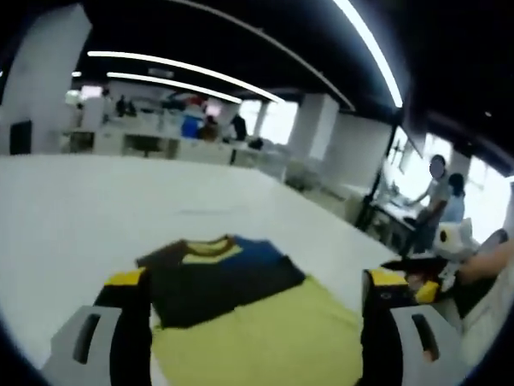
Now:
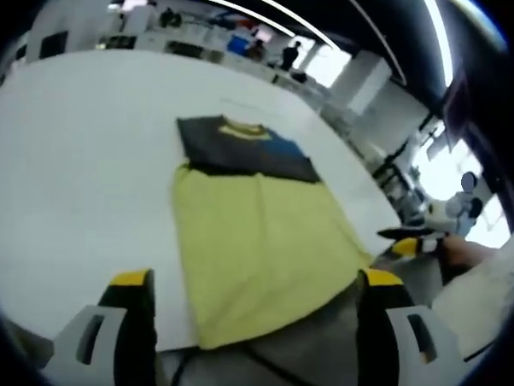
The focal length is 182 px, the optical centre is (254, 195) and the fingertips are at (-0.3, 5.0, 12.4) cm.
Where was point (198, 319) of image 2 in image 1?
out of view
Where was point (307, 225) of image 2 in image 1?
[304, 338]
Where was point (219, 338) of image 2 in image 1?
out of view
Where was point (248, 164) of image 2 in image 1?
[222, 300]
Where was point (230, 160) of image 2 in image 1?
[203, 303]
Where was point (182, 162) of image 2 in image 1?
[154, 322]
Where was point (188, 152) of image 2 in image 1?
[156, 308]
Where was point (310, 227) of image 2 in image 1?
[307, 339]
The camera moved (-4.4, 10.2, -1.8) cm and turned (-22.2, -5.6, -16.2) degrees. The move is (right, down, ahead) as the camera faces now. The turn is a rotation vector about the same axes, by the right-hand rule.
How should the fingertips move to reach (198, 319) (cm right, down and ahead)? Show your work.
Match in image 1: out of view, so can't triangulate
Depth ≈ 13.8 cm
Right of the camera ≈ -5.4 cm
Down from the camera ≈ 11.9 cm
Offset = (right, down, depth) - fingertips = (-5.4, 11.9, 13.8) - (-0.3, 5.0, 12.4) = (-5.1, 6.9, 1.4) cm
Between the fingers? no
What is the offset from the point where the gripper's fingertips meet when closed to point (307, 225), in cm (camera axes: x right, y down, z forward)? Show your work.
Match in image 1: (304, 338)
Lens distortion: too large to triangulate
Depth ≈ 31.2 cm
Right of the camera ≈ 9.5 cm
Down from the camera ≈ 5.2 cm
Offset = (right, down, depth) - fingertips = (9.5, 5.2, 31.2) - (-0.3, 5.0, 12.4) = (9.8, 0.2, 18.8) cm
Between the fingers? no
